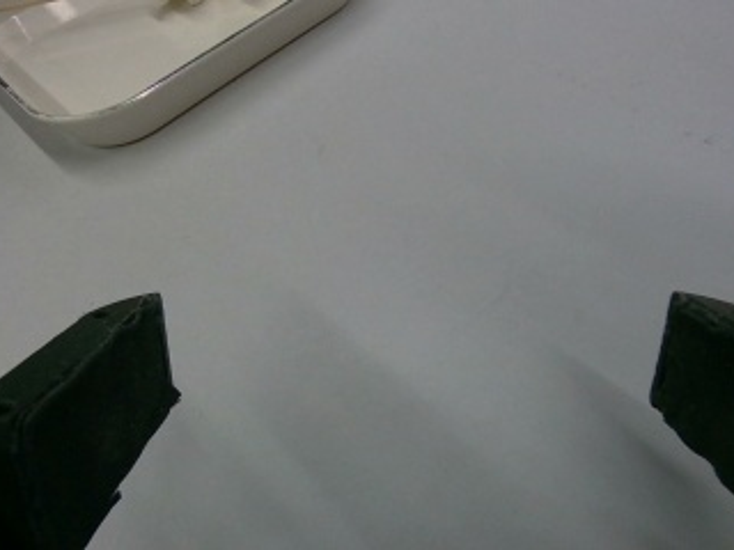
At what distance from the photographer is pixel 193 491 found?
108 millimetres

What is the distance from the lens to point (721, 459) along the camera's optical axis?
0.07 metres

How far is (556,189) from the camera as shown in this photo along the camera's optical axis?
144 millimetres

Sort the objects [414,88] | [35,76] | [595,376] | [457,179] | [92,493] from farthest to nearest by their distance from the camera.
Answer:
[35,76] > [414,88] > [457,179] > [595,376] > [92,493]

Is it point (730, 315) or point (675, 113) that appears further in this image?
point (675, 113)

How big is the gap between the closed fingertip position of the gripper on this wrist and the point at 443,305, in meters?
0.02

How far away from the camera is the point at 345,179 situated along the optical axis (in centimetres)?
15.5

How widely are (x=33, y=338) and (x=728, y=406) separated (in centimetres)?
15.8

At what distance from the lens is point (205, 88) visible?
18.0cm

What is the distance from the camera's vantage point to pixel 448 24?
7.67 inches

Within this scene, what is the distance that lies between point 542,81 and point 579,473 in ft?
0.42

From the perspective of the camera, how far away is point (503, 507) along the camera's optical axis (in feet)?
0.33

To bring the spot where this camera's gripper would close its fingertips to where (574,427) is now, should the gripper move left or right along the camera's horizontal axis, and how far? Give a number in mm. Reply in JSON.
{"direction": "right", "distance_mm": 37}

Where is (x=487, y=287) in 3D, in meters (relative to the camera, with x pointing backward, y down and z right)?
(-0.128, 0.003, 0.031)

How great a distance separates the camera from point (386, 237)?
0.14 meters

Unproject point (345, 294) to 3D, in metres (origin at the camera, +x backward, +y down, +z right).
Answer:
(-0.132, 0.005, -0.006)

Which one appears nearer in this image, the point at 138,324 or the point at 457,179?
the point at 138,324

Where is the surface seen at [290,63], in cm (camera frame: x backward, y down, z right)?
(-19.3, -8.3, -3.0)

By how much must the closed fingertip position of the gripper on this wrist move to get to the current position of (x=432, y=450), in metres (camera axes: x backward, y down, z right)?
(0.005, 0.029, 0.006)

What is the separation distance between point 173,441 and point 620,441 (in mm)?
99

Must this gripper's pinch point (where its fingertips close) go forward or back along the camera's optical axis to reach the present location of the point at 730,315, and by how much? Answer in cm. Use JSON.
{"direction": "back", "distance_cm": 3.9}

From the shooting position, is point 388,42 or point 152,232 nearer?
point 152,232

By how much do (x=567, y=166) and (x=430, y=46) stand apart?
0.08 metres

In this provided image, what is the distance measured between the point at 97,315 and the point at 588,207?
0.12m

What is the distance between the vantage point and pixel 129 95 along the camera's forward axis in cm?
19.1

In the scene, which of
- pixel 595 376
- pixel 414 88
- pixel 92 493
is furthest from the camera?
pixel 414 88

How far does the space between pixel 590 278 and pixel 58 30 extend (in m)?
0.25
